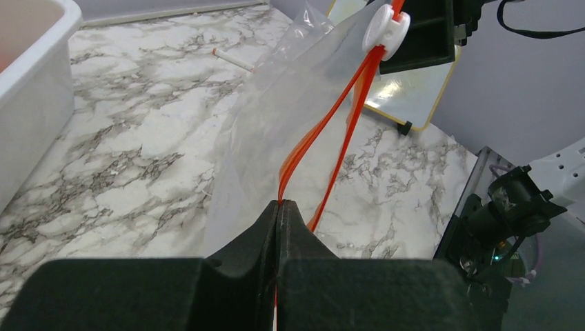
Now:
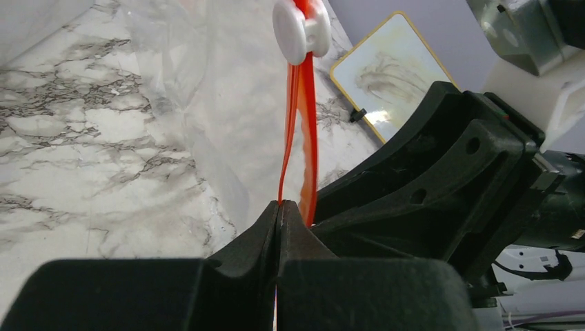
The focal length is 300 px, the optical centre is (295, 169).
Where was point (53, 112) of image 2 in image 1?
[70, 209]
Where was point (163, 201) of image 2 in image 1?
[184, 247]
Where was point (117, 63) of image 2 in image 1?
[109, 148]
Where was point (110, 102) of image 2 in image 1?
[112, 182]
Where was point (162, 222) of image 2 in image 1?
hidden
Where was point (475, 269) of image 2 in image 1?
moved
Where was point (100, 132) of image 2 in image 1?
[112, 210]
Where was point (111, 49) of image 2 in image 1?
[100, 139]
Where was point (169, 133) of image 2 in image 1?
[171, 187]
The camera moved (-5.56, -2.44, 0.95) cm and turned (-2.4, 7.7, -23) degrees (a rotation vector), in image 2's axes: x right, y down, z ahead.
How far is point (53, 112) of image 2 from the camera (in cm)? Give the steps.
Match in image 1: (70, 209)
Lens distortion: small
Without the rotation = (70, 209) rotated by (2.4, -7.7, 23) degrees = (5, 90)
Parallax in x = 5 - 53 = -48 px
Pixels from centre = 5 - 295 = -290 px
Depth = (focal length * move right - pixels from centre * move ahead) / parallax = (300 * (-5.56) - (-290) * 0.95) / (-48) = (-1668 - (-275.5)) / (-48) = -1392.5 / (-48) = 29.0 cm
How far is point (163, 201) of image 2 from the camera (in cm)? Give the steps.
Match in image 1: (184, 247)
Lens distortion: small
Without the rotation = (184, 247) rotated by (2.4, -7.7, 23) degrees = (116, 178)
Parallax in x = 116 - 163 = -47 px
Pixels from centre = 116 - 295 = -179 px
Depth = (focal length * move right - pixels from centre * move ahead) / parallax = (300 * (-5.56) - (-179) * 0.95) / (-47) = (-1668 - (-170.05)) / (-47) = -1497.95 / (-47) = 31.9 cm
